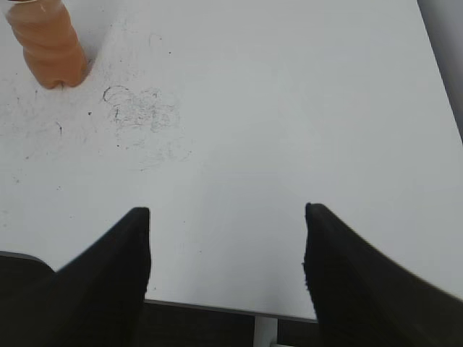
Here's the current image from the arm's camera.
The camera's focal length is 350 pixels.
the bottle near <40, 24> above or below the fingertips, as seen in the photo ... above
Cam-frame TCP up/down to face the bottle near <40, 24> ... up
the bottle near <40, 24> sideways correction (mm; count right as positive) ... -173
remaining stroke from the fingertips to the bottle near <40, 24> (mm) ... 267
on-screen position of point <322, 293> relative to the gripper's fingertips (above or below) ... below
